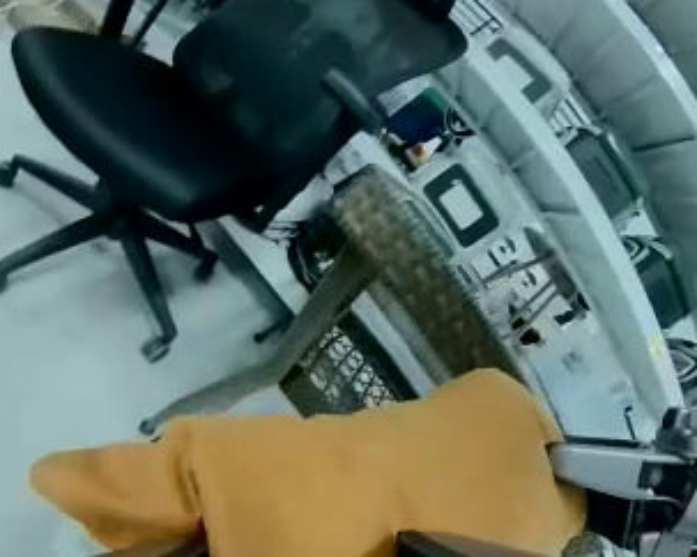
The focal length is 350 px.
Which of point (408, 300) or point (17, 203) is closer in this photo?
point (408, 300)

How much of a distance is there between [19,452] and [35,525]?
5.05 inches

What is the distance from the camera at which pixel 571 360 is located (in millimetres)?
1292

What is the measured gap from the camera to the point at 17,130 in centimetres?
80.8

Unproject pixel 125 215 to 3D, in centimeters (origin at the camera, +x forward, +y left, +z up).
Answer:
(73.1, 50.6, 17.0)

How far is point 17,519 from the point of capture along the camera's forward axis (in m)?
0.30

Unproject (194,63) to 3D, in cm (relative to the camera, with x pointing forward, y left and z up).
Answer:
(79.0, 35.6, 55.0)

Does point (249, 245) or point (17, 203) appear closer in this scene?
point (17, 203)

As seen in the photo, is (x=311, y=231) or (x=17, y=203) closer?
(x=17, y=203)

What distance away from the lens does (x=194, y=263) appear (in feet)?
3.56

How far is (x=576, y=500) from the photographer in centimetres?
21.0

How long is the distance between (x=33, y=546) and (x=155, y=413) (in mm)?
366

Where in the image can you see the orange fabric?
(336, 468)

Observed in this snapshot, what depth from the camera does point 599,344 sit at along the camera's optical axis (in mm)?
1246

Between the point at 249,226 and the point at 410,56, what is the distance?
544 millimetres

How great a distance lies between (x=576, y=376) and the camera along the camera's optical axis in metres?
1.20

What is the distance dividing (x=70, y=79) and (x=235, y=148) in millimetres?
339

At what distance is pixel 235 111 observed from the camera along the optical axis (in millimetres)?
811
